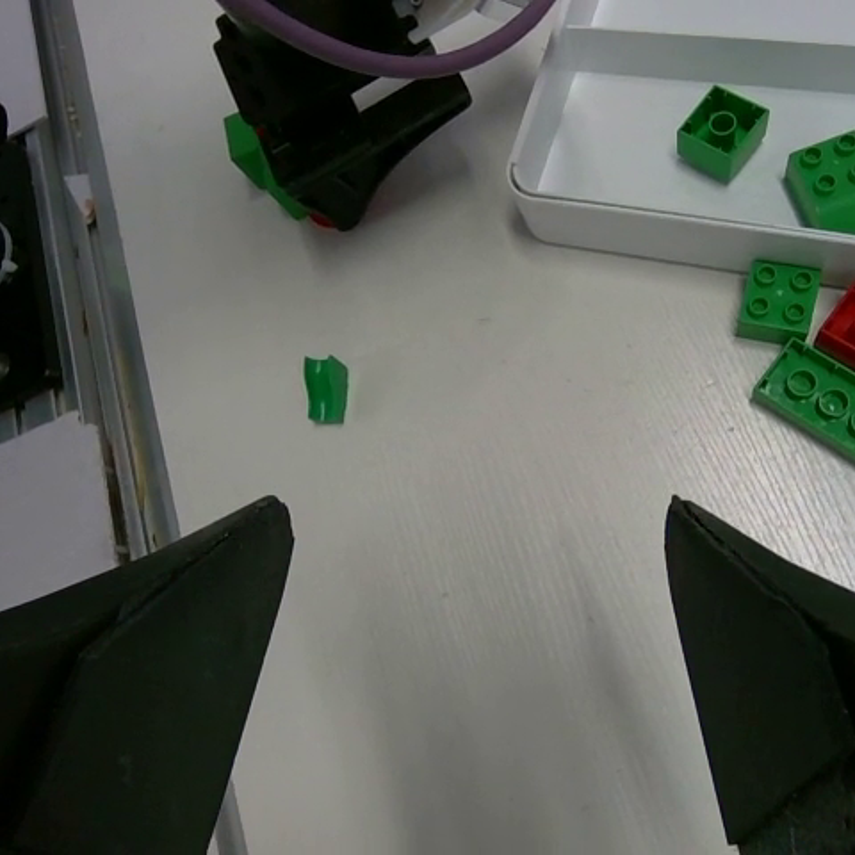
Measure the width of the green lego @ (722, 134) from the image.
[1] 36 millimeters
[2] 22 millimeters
1
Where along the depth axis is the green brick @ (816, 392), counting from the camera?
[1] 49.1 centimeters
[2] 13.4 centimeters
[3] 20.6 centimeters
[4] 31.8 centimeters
4
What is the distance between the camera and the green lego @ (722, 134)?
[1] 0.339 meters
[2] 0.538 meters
1
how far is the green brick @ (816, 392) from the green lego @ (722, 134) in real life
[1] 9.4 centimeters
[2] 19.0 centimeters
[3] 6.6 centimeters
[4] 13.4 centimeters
4
